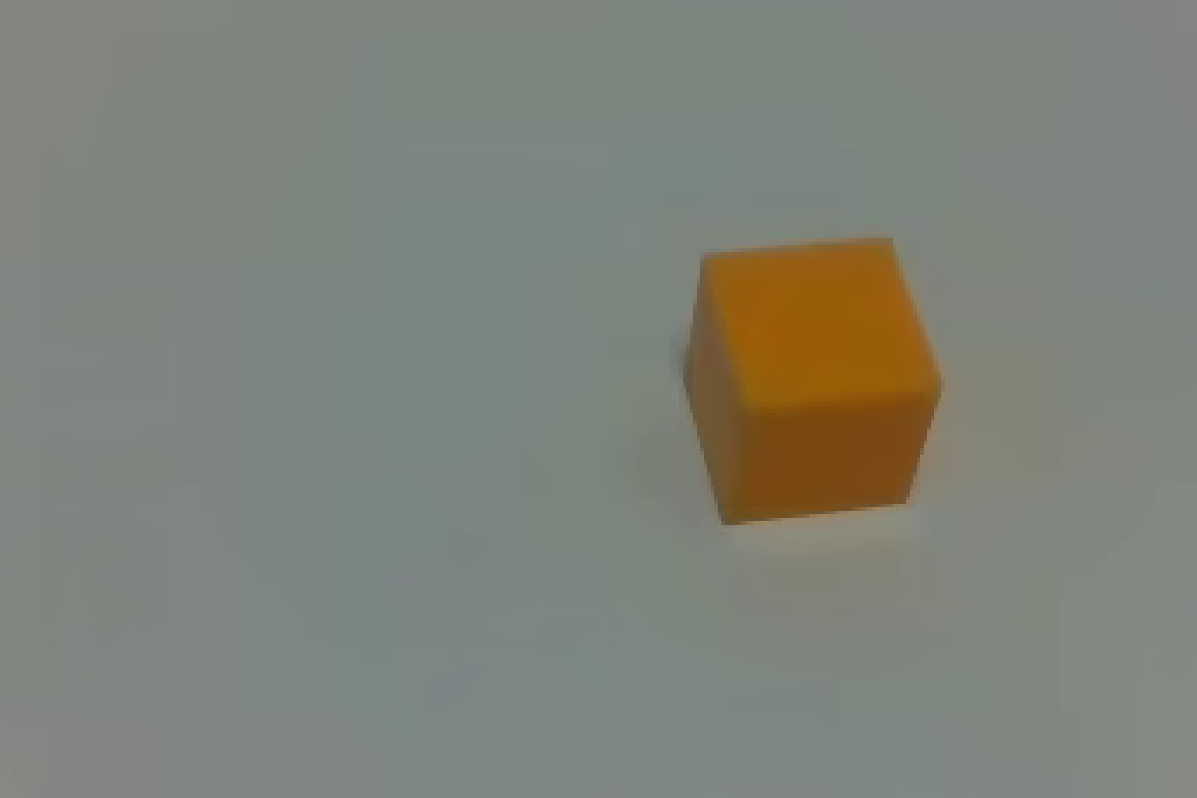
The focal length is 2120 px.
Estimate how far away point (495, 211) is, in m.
0.46
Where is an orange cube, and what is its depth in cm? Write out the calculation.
Position in the image: (813, 376)
Opposite edges: (800, 248), (827, 512)
Span in the image = √((827 − 800)² + (512 − 248)²) = 265 px
Real span ≈ 5.2 cm
Distance from the camera = focal length × real span / span in the image = 2120 × 5.2 / 265 = 41.6 cm
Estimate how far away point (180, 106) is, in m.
0.48
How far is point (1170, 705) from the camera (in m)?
0.40
